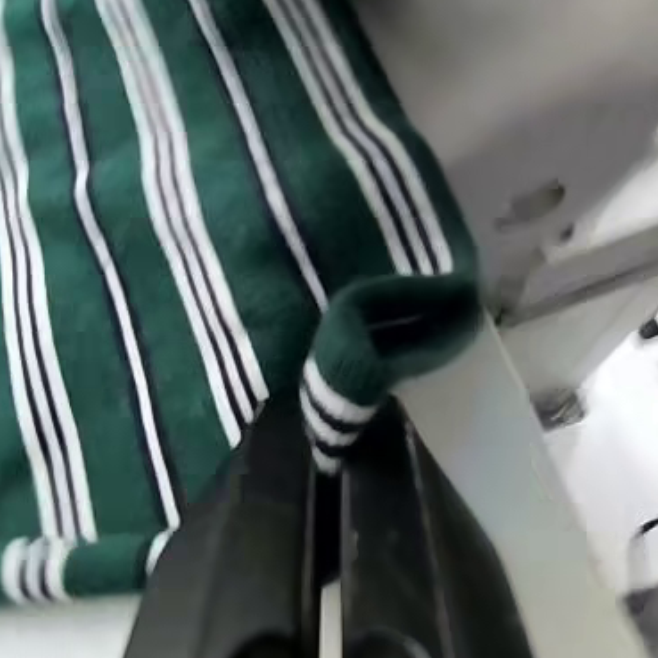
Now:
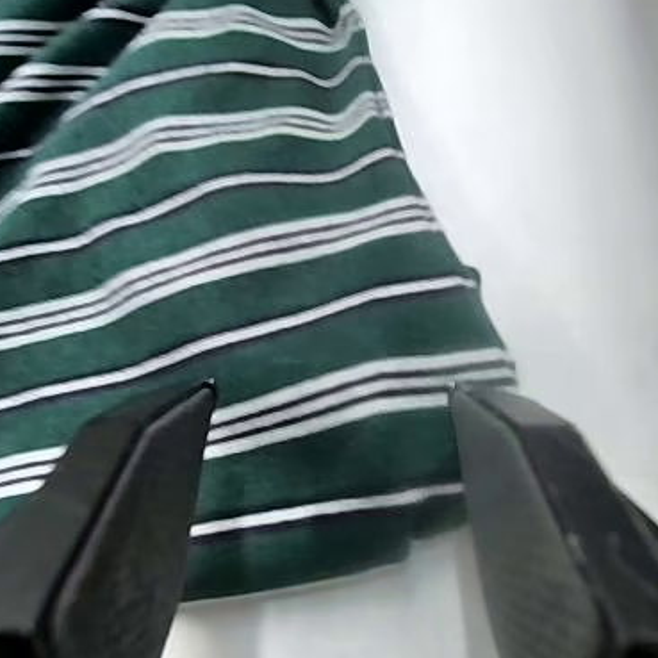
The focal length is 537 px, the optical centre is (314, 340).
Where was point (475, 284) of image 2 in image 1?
moved
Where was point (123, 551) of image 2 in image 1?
on the gripper
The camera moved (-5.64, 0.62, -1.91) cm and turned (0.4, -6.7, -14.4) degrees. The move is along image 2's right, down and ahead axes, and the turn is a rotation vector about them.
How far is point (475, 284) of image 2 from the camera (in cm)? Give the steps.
Same point in image 1: it moved, so can't triangulate
Depth by eye ~ 12.1 cm
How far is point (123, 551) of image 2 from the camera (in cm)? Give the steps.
Same point in image 1: it moves with the camera, so can't triangulate
Depth by eye ~ 6.3 cm
